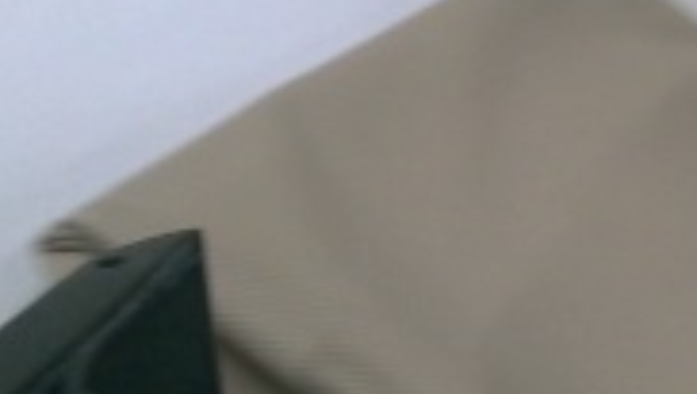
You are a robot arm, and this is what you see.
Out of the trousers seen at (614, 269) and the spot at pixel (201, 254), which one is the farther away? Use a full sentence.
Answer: Checking the trousers seen at (614, 269) against the spot at pixel (201, 254), the farther from the camera turns out to be the trousers seen at (614, 269).
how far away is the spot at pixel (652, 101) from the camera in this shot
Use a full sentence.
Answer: Along the camera's viewing axis, the spot at pixel (652, 101) is 204 millimetres out.
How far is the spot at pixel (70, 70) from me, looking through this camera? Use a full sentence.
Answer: In camera coordinates, the spot at pixel (70, 70) has a depth of 192 millimetres.
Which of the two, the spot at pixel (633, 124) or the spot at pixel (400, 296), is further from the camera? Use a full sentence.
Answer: Checking the spot at pixel (633, 124) against the spot at pixel (400, 296), the farther from the camera turns out to be the spot at pixel (633, 124).
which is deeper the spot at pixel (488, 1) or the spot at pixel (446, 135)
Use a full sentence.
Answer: Of the spot at pixel (488, 1) and the spot at pixel (446, 135), the one sitting further away is the spot at pixel (488, 1).
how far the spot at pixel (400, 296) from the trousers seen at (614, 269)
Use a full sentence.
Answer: A straight line from the spot at pixel (400, 296) to the trousers seen at (614, 269) would be 47 millimetres long.
